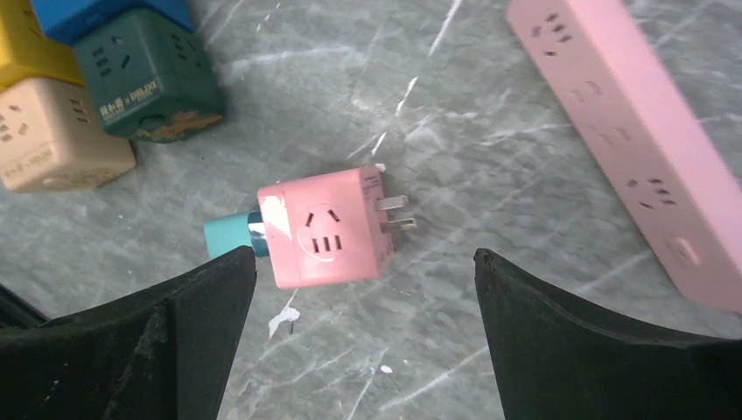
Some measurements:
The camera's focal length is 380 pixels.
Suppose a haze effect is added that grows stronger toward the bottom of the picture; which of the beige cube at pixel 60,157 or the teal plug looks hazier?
the teal plug

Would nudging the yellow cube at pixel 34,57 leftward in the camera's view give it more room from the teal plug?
yes

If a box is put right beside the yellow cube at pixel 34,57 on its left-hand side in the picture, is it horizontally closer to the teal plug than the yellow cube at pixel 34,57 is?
no

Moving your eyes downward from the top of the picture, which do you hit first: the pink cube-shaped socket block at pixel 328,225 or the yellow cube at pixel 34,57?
the yellow cube

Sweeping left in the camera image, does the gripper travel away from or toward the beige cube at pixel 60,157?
toward

